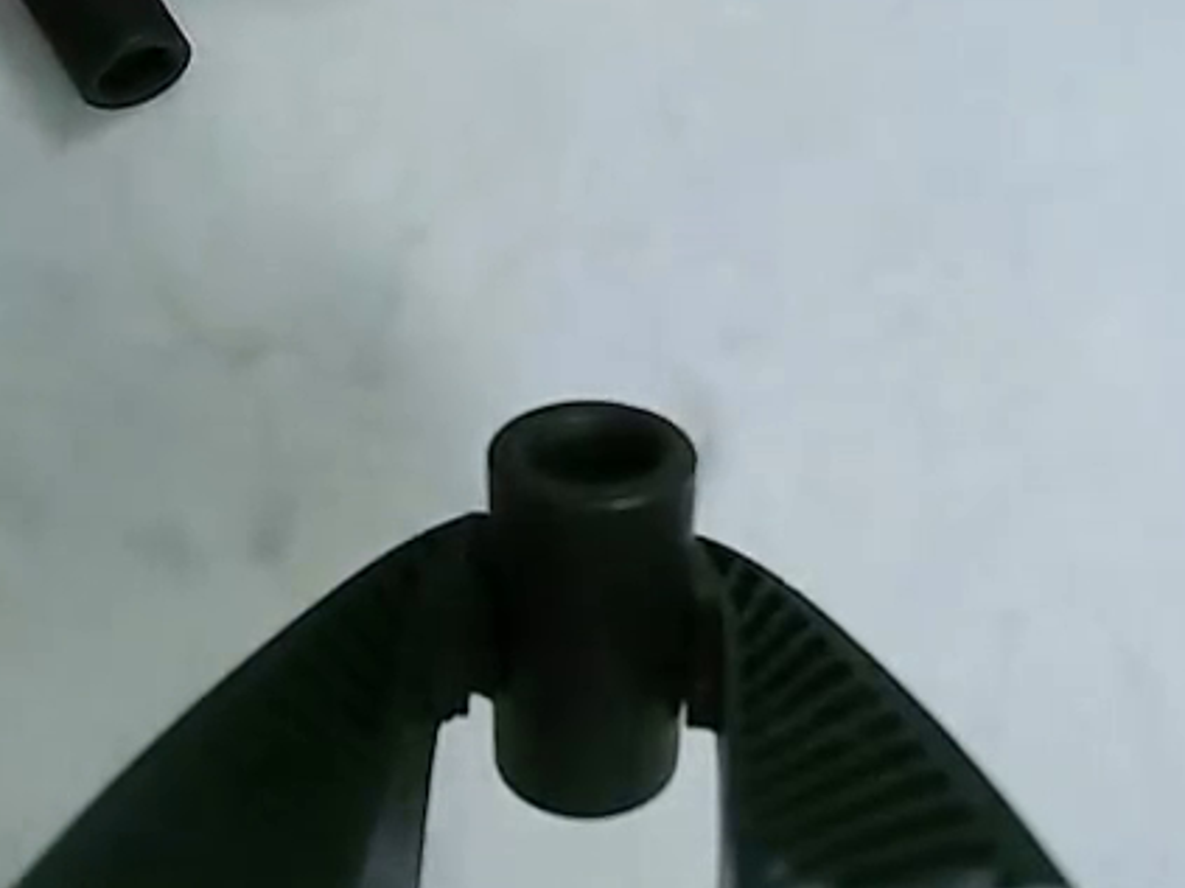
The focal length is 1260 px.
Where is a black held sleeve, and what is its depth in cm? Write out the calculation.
Location: (592, 609)
Edge pixels: (596, 816), (600, 402)
Size in the image = sqrt((600 - 596)^2 + (816 - 402)^2) = 414 px
True size ≈ 4.4 cm
Distance = focal length * true size / size in the image = 1260 * 4.4 / 414 = 13.4 cm
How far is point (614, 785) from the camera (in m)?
0.132
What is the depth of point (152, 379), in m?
0.195
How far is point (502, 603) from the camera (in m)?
0.127
